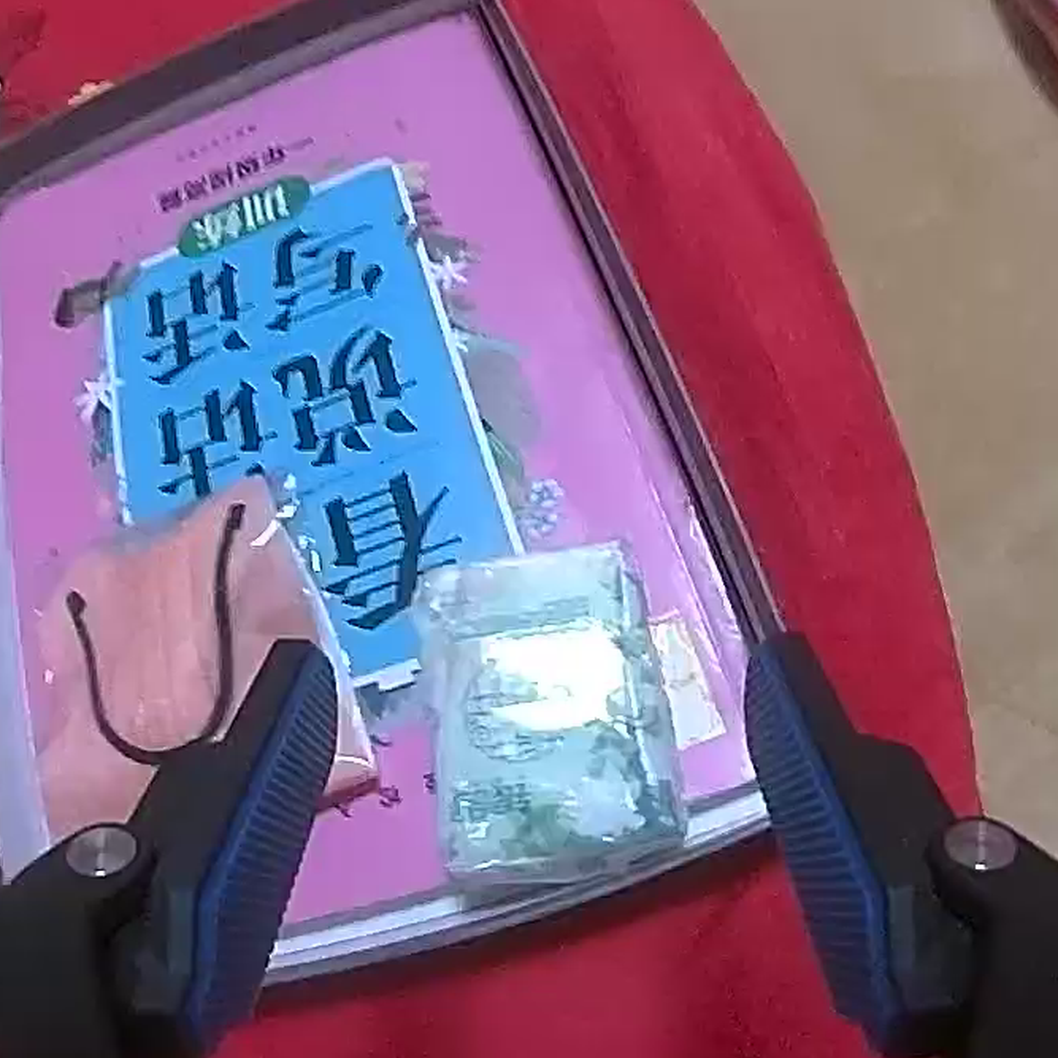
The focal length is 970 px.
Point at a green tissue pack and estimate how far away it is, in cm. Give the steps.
Position in the image: (559, 697)
Endpoints: (431, 739), (670, 707)
Size in pixels = sqrt((670 - 431)^2 + (739 - 707)^2) = 241 px
Physical size: about 5.4 cm
Depth = focal length * physical size / size in pixels = 970 * 5.4 / 241 = 21.7 cm
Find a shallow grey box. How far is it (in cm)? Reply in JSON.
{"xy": [638, 316], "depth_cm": 25.6}
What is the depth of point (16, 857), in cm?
23.1
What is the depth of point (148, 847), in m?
0.08
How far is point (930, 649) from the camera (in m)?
0.22
